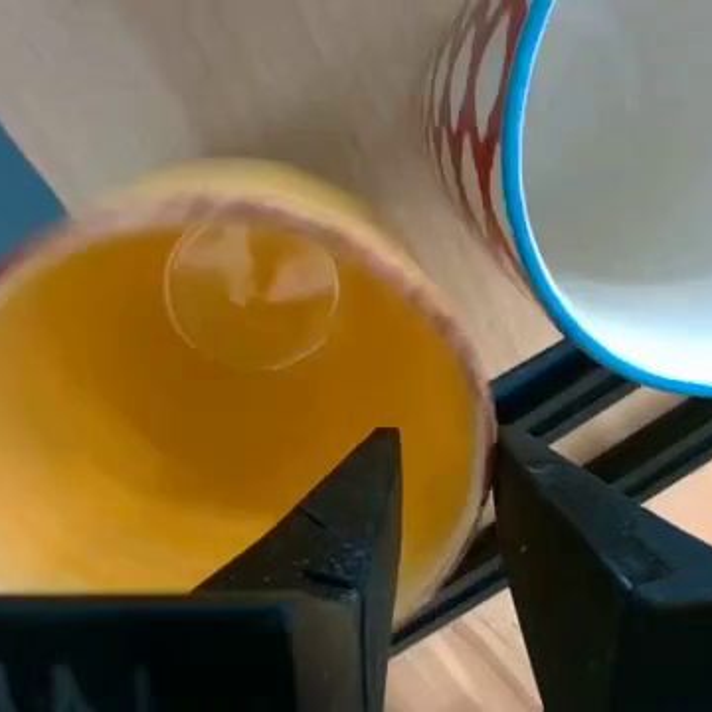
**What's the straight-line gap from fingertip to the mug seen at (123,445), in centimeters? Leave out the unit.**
8.2

